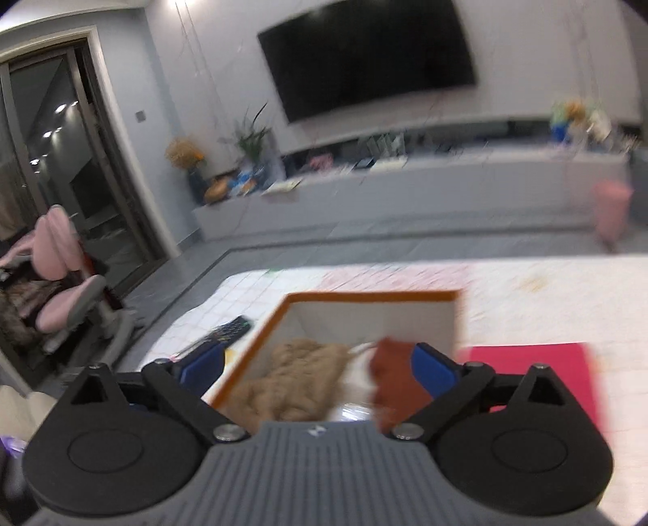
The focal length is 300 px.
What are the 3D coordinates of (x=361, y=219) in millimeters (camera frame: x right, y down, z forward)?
(246, -331, 1811)

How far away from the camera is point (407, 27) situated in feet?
3.788

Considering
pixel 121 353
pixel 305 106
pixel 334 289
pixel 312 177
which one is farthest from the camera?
pixel 312 177

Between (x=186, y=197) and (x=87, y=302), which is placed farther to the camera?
(x=186, y=197)

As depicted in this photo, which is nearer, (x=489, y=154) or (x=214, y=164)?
(x=489, y=154)

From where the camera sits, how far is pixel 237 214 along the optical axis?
2145mm

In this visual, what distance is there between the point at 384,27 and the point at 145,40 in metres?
2.102

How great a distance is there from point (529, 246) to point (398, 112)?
3.426ft

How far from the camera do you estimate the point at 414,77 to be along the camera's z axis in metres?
1.329

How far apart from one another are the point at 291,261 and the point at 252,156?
2.769 feet

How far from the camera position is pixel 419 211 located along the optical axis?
1636mm

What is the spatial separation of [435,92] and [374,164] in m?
0.572

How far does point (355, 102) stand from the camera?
1.539 metres

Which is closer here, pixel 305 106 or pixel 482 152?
pixel 482 152

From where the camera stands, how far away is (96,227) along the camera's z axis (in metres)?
1.973

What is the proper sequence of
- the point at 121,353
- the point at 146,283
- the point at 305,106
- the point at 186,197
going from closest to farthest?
the point at 121,353 < the point at 305,106 < the point at 146,283 < the point at 186,197

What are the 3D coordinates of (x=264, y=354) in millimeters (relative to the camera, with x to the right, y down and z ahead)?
(-65, 94, 345)

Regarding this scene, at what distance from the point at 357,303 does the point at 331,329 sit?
0.064 m

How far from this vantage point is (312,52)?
4.660ft

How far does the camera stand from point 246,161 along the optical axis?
2.072 meters

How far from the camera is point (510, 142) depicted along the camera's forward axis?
1.418m

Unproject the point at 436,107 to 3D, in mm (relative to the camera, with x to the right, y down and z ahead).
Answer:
(661, -947, 1460)

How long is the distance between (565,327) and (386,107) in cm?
162.9
